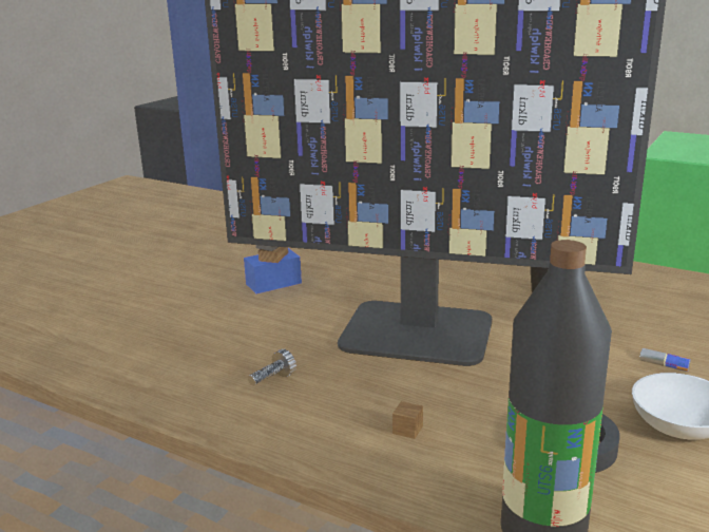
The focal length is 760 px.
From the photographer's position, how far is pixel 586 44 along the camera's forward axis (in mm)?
955

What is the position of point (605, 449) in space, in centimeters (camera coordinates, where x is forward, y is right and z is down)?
(86.0, 28.5, 20.8)

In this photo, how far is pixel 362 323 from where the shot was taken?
3.926 feet

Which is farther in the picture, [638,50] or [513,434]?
[638,50]

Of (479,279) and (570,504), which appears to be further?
(479,279)

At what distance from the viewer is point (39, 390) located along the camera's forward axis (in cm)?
107.2

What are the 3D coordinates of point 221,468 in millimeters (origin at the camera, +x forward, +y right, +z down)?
(923, -161, 244)

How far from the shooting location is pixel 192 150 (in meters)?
2.175

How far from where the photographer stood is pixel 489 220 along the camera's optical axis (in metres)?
1.076

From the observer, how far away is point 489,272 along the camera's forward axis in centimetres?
139.4

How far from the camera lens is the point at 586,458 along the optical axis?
0.704 metres

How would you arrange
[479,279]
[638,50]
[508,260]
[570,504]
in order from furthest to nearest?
[479,279] > [508,260] > [638,50] > [570,504]

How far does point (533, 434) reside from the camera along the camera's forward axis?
697 mm

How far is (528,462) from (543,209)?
439mm

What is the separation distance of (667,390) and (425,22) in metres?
0.573

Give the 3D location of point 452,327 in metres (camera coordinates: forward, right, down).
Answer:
(1.175, 0.151, 0.095)

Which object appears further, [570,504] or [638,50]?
[638,50]

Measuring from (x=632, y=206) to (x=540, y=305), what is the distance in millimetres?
421

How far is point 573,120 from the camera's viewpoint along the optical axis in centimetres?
99.4

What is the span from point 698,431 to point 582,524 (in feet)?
0.750

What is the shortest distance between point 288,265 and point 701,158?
1.244 m

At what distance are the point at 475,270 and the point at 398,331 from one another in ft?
0.979

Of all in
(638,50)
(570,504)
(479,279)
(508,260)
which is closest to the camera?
(570,504)
